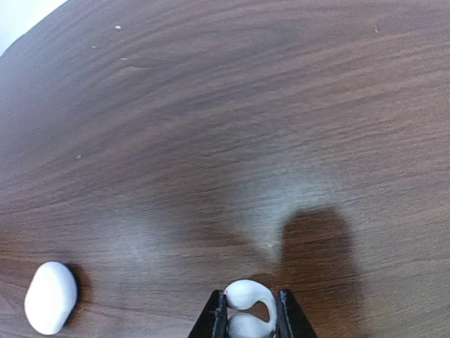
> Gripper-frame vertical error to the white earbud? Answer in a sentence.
Go 0.6 cm down.
